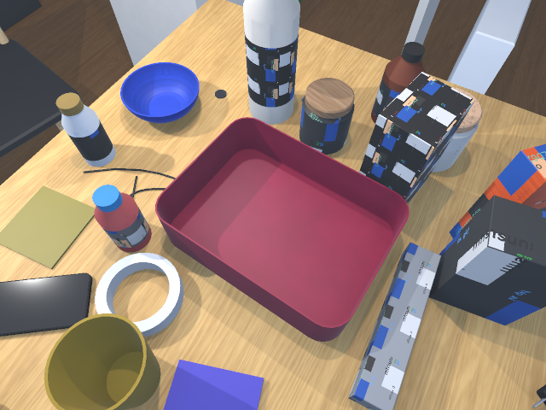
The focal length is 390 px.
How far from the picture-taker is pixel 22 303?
49.2cm

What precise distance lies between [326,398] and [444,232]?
282 millimetres

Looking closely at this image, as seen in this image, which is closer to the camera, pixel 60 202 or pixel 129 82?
pixel 60 202

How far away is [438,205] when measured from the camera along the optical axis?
577 mm

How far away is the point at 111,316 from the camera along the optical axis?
0.38 meters

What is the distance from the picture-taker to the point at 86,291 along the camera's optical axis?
19.67 inches

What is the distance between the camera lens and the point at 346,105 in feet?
1.79

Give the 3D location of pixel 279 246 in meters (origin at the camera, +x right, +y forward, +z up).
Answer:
(0.009, 0.538, -0.057)

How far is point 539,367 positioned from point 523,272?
0.558 ft

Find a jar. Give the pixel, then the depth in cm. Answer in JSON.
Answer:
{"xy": [327, 114], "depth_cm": 54.5}

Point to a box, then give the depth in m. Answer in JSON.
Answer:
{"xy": [514, 261], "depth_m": 0.371}

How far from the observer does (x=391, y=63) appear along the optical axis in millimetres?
580

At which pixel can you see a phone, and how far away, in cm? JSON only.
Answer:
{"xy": [28, 306], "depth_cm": 49.0}

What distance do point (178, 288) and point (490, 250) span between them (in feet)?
1.15

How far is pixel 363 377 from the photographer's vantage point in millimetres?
420

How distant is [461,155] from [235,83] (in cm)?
40.8

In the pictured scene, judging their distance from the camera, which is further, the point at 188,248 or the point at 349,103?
the point at 349,103

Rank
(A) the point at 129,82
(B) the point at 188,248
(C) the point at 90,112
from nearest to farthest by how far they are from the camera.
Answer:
(B) the point at 188,248, (C) the point at 90,112, (A) the point at 129,82

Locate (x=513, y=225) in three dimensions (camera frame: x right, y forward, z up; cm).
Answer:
(23.8, 37.9, -2.1)

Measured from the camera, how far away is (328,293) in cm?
50.5
